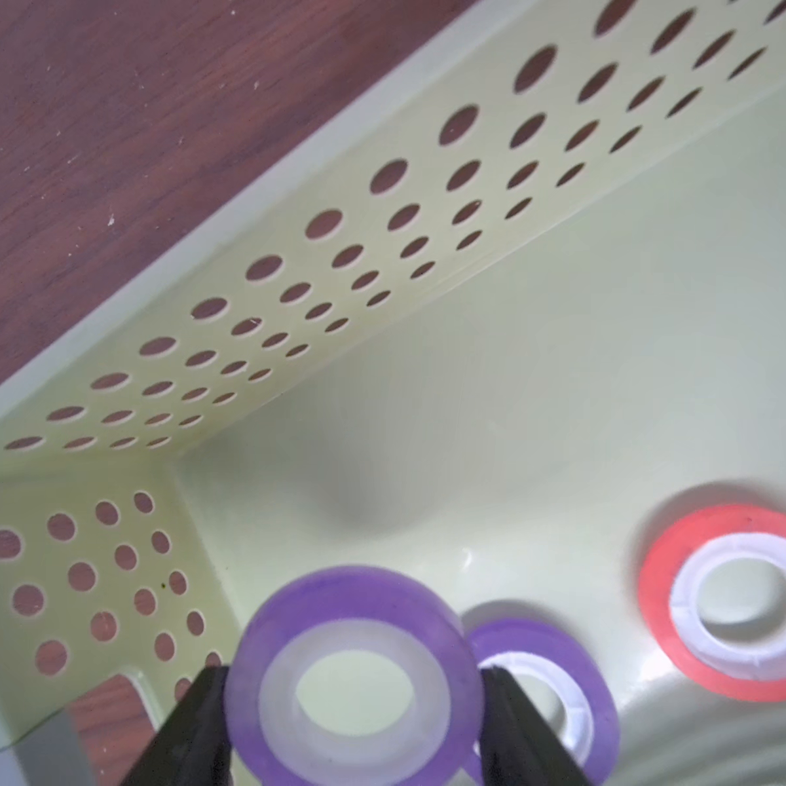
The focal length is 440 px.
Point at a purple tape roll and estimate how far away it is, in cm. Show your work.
Position in the image: (353, 607)
Endpoints: (228, 676), (479, 676)
Apparent size = 479 - 228 = 251 px
True size ≈ 4.6 cm
Depth = focal length × true size / apparent size = 440 × 4.6 / 251 = 8.1 cm
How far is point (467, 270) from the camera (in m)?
0.142
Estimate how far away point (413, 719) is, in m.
0.089
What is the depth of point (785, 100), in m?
0.125
